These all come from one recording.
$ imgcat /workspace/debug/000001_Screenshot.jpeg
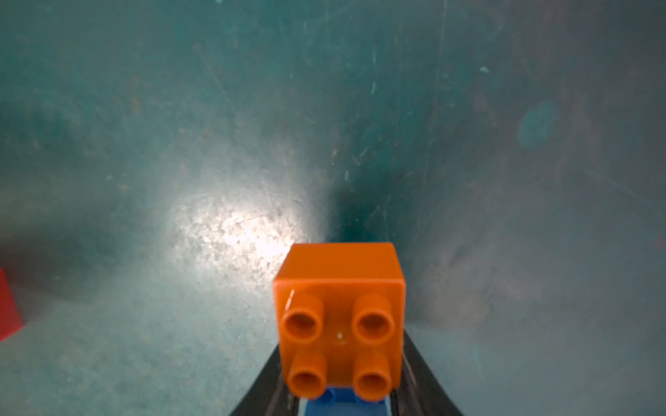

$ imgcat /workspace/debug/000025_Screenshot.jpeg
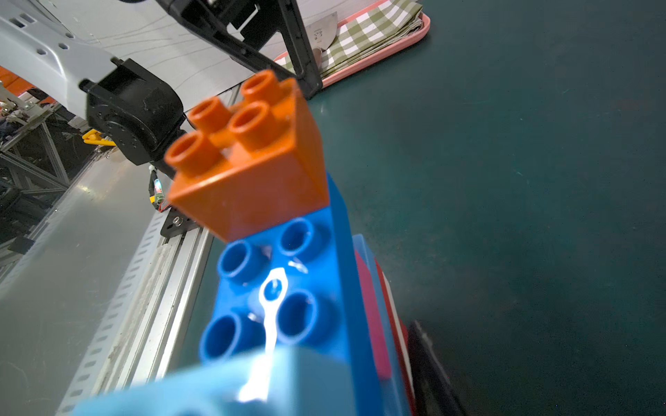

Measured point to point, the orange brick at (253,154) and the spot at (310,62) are 10 centimeters apart.
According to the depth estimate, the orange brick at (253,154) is 6 centimeters from the camera.
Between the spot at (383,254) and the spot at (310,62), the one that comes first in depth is the spot at (310,62).
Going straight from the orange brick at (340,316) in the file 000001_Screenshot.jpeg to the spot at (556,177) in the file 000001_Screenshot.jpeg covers 9 centimeters.
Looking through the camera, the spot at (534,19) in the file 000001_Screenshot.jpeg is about 7 centimeters away.
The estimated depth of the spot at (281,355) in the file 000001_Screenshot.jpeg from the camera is 6 centimeters.
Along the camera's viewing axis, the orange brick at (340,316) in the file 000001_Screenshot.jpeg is 6 centimeters out.
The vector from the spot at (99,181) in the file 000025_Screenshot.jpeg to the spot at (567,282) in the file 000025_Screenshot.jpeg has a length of 91 centimeters.
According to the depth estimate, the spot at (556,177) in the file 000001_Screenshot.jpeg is 9 centimeters from the camera.
